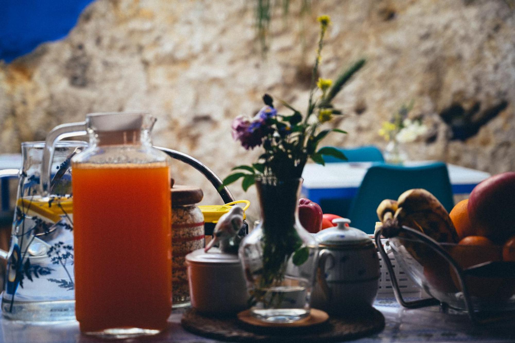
What's the physical length of the small ceramic pot at (345, 269)?

Somewhere around 110 mm.

What distance separates the small glass vase in background at (278, 255) from the glass pitcher of orange juice at (120, 225)?

178 mm

In the real world, how wide is the small ceramic pot at (345, 269)?

About 72 mm.

Check the length of the small glass vase in background at (278, 255).

160 mm, roughly.

Any idea how wide the wildflower bouquet at (279, 192) is?

Close to 138 mm.

What would you say the width of the small glass vase in background at (278, 255) is?

It's about 84 mm across.

I'm wondering whether the glass pitcher of orange juice is less wide than 70 mm.

No

Give me the depth of the small ceramic pot at (345, 269).

The depth is 961 mm.

